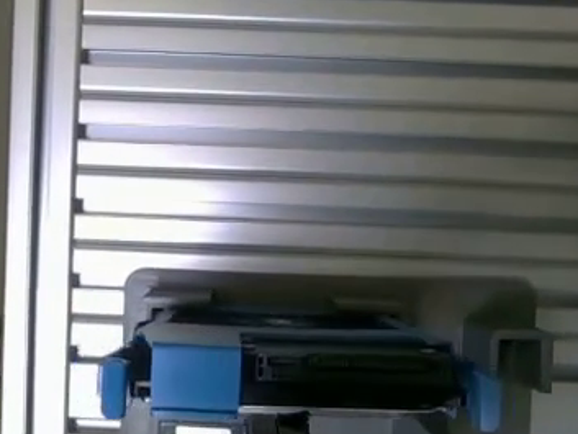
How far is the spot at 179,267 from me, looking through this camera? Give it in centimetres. 34.1 centimetres
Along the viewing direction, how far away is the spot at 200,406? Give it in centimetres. 18.4 centimetres
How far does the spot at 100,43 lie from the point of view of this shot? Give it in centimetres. 34.3 centimetres
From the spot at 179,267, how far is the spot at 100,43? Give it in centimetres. 12.7 centimetres
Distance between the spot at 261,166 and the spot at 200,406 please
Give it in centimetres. 18.3 centimetres
